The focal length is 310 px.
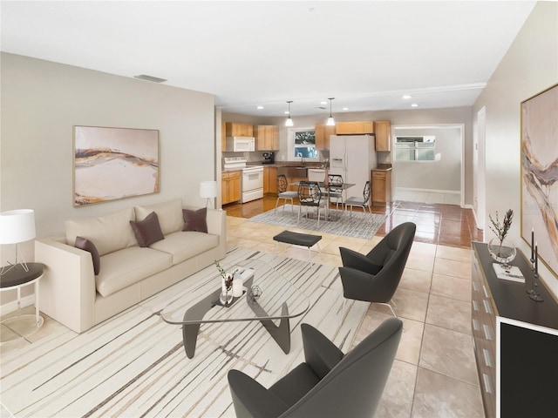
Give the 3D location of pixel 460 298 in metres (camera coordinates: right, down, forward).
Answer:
(1.97, 0.97, 3.32)

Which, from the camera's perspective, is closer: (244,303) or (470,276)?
(244,303)

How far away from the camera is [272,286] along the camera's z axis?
2773 millimetres

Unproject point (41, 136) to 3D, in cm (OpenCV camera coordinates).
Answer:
(-252, -77, 324)

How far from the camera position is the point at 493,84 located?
13.3 feet

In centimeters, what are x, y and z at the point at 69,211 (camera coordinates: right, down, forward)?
(-246, 3, 358)

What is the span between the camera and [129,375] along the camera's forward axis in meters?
2.23

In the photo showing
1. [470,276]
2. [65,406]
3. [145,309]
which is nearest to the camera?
[65,406]

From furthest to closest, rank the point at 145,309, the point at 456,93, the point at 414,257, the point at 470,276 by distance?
the point at 456,93
the point at 414,257
the point at 470,276
the point at 145,309

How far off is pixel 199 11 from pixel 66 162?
7.92 ft

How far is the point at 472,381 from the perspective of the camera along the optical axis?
2139mm

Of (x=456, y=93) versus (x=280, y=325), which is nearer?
(x=280, y=325)

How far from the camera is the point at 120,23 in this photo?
95.0 inches

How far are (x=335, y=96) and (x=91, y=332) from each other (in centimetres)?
530

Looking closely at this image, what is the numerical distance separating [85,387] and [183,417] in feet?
2.63

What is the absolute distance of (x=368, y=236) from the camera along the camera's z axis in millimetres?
5652

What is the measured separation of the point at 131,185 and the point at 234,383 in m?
3.49

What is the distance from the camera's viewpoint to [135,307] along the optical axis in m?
3.14

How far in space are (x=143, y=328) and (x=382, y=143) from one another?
7.63 m

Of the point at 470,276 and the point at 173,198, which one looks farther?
the point at 173,198

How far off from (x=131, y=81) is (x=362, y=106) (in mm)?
5416

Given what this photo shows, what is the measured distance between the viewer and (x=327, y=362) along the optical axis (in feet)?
5.32

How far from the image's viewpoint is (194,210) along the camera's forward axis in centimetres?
458
